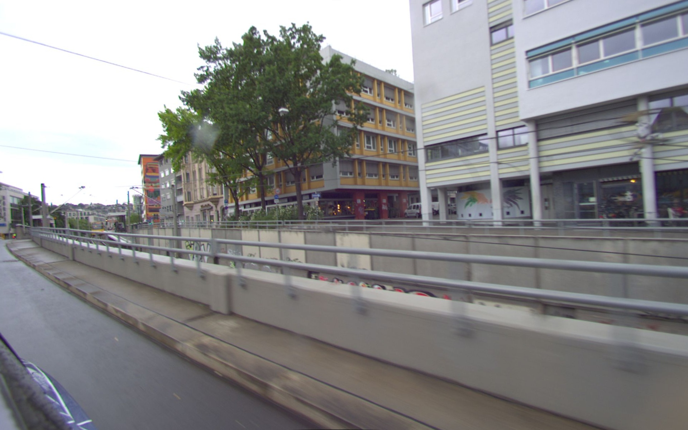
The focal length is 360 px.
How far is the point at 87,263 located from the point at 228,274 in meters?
11.9

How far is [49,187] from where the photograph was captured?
2279cm

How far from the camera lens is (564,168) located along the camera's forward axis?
62.7 feet

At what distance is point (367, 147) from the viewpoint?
44941 mm

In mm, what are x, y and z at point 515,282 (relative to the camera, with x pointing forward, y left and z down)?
(10222, -5046, 1905)

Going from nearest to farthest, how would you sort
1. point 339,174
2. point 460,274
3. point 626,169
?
1. point 460,274
2. point 626,169
3. point 339,174

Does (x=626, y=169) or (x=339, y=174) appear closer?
(x=626, y=169)

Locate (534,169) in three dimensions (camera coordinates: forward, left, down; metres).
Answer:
(19.61, -10.74, -2.36)

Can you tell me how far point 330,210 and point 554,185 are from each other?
26732 mm

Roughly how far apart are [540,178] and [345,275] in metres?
12.5

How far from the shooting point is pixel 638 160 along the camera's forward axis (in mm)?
17714

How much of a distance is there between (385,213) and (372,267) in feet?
102

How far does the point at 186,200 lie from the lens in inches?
2775

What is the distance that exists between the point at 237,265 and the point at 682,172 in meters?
23.0

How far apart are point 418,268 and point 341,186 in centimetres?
2620

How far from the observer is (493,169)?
2222 centimetres

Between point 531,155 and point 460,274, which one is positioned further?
point 531,155

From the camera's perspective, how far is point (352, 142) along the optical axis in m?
33.6

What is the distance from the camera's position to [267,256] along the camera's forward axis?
18726mm

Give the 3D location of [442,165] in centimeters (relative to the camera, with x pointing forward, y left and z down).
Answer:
(2456, -716, -323)

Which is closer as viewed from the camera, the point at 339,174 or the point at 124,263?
the point at 124,263

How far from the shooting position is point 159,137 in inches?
1668

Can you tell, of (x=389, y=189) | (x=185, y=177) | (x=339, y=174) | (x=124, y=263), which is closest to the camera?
(x=124, y=263)
